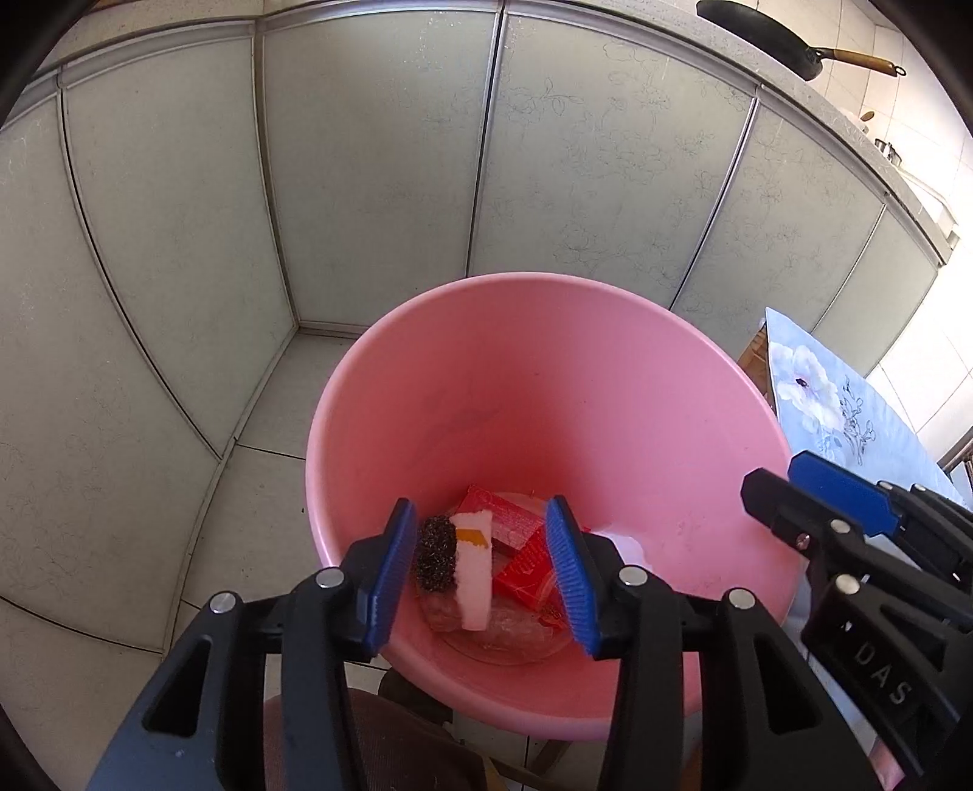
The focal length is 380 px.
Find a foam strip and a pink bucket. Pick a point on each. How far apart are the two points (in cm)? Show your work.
Foam strip: pixel (473, 569), depth ≈ 26.3 cm
Pink bucket: pixel (547, 378), depth ≈ 25.5 cm
Gap across the image ≈ 14.9 cm
Depth gap = 26.3 - 25.5 = 0.8 cm
Distance = sqrt(gap across the image^2 + depth gap^2) = sqrt(14.9^2 + 0.8^2) = 14.9 cm
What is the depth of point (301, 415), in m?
0.676
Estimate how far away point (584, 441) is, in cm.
28.1
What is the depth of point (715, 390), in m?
0.188
